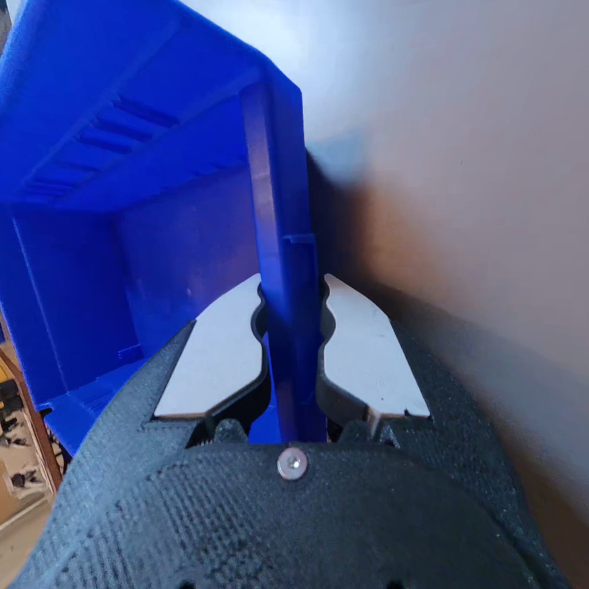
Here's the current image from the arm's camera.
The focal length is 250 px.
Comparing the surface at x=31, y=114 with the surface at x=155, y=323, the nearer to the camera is the surface at x=31, y=114.
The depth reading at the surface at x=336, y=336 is 9 cm.
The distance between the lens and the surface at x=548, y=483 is 11 cm.
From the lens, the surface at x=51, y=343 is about 25 cm away.
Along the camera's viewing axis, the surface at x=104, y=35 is 7 cm out.
